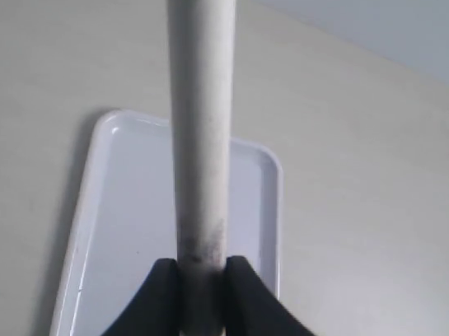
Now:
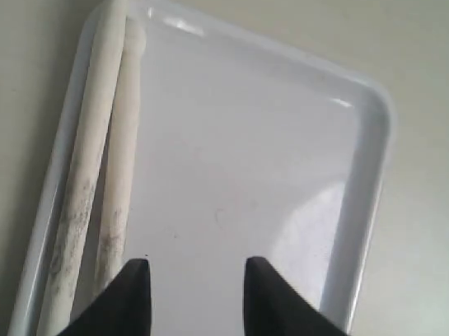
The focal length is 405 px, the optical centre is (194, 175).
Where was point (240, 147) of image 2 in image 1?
hidden
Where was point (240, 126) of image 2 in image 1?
hidden
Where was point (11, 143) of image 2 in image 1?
[46, 191]
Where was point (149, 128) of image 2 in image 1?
[125, 179]
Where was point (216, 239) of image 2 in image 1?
[171, 244]
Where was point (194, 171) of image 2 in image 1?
[154, 203]
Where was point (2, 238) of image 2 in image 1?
[41, 246]
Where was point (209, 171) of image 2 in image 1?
[163, 203]
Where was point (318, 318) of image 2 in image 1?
on the gripper
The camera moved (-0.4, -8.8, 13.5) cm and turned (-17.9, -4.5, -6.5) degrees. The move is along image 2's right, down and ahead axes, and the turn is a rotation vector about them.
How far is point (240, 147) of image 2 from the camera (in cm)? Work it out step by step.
Same point in image 1: hidden, so can't triangulate
Estimated depth ~ 22.5 cm
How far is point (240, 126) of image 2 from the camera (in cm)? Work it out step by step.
Same point in image 1: hidden, so can't triangulate
Estimated depth ~ 22.4 cm
